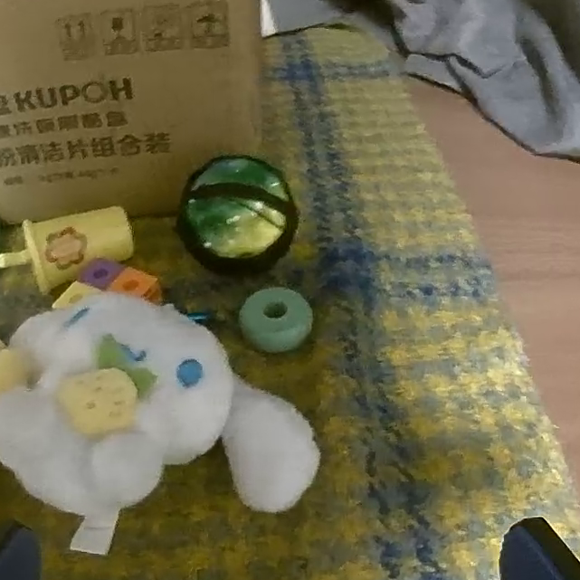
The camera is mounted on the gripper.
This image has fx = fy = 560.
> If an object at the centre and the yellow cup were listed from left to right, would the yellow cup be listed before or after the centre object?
before
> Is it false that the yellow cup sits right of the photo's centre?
yes
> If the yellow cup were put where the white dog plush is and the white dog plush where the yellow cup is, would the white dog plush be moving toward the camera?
no
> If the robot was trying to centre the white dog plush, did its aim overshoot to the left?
no
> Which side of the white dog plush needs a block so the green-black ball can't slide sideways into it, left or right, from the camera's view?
right
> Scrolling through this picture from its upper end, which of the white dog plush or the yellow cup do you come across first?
the yellow cup
